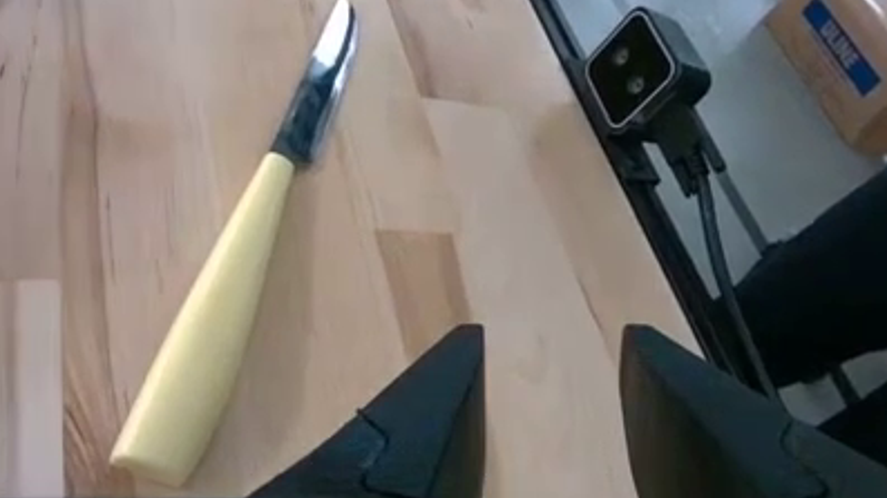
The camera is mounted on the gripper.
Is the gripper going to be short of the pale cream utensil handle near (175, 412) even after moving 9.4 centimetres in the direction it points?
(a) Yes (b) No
b
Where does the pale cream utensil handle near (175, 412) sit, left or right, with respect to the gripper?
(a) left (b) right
a
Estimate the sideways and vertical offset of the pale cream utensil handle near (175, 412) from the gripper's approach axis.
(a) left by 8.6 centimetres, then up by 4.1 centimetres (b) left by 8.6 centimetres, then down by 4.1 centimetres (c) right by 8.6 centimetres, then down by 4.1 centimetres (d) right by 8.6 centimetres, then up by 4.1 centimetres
b
